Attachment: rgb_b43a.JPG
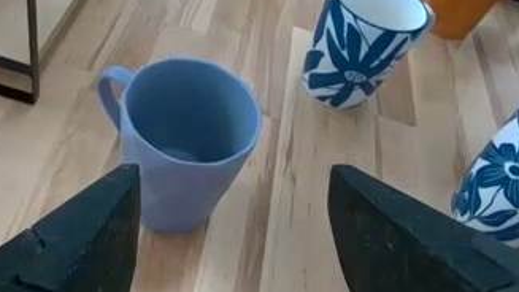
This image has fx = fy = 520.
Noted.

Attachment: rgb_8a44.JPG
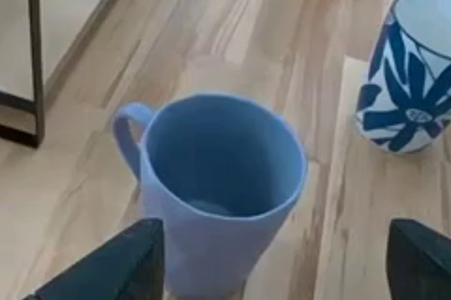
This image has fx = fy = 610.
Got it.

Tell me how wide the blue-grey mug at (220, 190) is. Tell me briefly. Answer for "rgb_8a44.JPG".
About 93 millimetres, judging by the image.

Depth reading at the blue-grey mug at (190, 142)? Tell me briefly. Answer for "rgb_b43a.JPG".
Around 393 millimetres.

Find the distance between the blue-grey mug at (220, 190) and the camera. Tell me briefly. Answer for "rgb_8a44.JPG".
Roughly 392 millimetres from the viewpoint.

